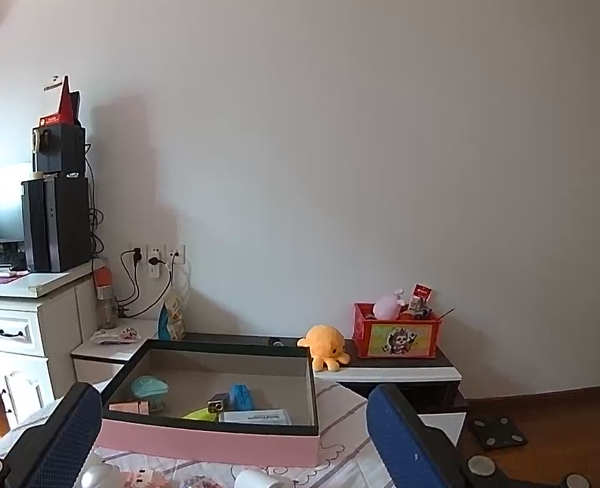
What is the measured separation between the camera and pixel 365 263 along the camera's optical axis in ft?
5.348

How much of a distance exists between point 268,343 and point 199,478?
1.219 meters

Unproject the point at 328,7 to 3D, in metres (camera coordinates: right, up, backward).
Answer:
(0.174, 1.065, -1.514)

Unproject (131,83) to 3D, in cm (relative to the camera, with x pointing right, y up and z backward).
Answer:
(-71.4, 74.3, -151.0)

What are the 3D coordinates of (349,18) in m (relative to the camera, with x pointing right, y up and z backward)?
(0.262, 1.012, -1.524)

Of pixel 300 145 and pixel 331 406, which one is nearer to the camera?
pixel 331 406

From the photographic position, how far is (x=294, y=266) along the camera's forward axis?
1.619 metres

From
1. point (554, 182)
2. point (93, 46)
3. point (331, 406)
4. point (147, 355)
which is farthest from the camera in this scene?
point (554, 182)

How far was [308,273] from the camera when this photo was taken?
1624 mm

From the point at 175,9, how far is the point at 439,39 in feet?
3.956

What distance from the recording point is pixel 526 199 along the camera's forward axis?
1632mm

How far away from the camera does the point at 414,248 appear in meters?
1.634

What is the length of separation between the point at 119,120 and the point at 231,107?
1.656ft

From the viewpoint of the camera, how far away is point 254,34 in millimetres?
1516

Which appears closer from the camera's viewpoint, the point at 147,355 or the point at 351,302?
the point at 147,355

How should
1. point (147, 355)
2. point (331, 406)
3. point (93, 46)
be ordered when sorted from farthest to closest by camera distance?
1. point (93, 46)
2. point (147, 355)
3. point (331, 406)

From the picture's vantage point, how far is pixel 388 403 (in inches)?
4.02

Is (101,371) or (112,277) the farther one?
(112,277)

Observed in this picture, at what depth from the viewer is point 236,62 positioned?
5.005ft

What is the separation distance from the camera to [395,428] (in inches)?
3.72

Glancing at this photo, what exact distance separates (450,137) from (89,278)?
1.664 metres

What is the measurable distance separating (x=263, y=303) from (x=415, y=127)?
1.012 meters

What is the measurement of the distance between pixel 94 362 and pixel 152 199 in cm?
72.5
